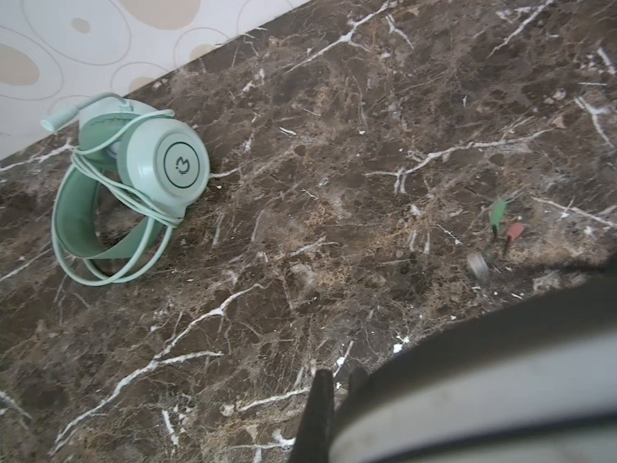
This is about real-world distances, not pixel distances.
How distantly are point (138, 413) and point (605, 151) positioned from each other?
2.007ft

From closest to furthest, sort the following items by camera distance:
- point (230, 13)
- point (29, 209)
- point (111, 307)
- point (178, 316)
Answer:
point (178, 316)
point (111, 307)
point (230, 13)
point (29, 209)

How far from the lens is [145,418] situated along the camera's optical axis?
349mm

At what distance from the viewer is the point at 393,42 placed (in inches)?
14.93

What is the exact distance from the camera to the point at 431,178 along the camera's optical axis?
322 mm

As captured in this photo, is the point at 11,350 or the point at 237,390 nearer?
the point at 237,390

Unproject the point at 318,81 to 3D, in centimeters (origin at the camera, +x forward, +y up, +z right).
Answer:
(39.6, 20.2, 1.7)

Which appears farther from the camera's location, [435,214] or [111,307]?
[111,307]

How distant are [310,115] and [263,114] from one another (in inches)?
2.78

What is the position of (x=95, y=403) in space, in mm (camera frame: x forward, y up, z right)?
(371, -196, -257)

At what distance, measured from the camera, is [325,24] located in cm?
41.7

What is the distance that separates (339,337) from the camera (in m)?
0.310

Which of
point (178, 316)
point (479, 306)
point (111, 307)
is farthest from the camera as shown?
point (111, 307)

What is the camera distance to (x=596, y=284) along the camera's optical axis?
0.045 meters

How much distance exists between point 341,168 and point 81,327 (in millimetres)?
394

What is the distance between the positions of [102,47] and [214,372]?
17.54 inches

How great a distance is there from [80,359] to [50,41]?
1.281 feet

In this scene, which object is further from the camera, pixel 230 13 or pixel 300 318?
pixel 230 13

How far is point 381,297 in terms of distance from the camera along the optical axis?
30.7 cm

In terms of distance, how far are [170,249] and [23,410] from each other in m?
0.258

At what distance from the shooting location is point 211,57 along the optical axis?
0.457 metres

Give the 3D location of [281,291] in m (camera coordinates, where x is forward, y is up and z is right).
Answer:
(0.340, -0.068, -0.030)

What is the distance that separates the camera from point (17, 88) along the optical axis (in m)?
0.440
